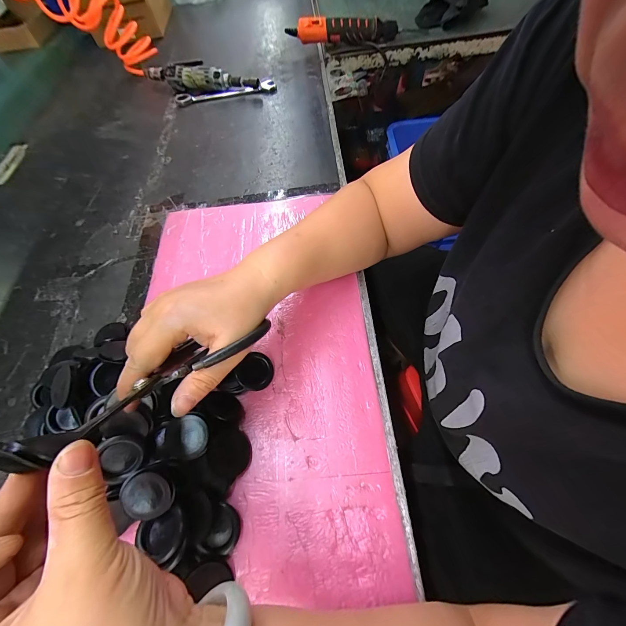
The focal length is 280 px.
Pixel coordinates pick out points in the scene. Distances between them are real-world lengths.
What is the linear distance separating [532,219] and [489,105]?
8.7cm

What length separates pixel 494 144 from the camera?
20.4cm

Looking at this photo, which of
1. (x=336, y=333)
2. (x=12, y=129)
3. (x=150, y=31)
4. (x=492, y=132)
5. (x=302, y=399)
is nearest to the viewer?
(x=492, y=132)

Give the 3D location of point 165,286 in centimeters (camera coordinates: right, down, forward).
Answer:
(-20.3, -3.6, 39.2)

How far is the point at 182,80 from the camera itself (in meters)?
0.617

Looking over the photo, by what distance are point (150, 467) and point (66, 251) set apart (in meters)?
0.375

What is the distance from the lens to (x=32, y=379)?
0.338 meters

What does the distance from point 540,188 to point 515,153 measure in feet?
0.097

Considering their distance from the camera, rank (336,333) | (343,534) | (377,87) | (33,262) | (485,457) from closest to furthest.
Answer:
1. (485,457)
2. (343,534)
3. (336,333)
4. (33,262)
5. (377,87)

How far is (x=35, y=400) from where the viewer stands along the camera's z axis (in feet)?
1.024

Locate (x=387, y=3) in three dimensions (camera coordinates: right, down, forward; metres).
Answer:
(0.199, -0.824, 0.758)

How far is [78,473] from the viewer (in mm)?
134

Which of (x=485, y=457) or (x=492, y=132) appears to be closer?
(x=492, y=132)

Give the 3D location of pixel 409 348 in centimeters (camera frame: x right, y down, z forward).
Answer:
(18.3, 6.7, 53.7)

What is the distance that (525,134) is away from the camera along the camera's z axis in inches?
7.24

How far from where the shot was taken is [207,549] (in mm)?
244

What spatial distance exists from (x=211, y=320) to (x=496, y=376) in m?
0.215

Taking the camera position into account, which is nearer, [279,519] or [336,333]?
[279,519]

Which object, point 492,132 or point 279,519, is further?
point 279,519

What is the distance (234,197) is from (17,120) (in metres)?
0.564

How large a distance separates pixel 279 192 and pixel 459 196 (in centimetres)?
30.2

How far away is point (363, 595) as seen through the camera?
22.9 cm

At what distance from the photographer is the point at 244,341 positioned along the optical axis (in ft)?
0.704
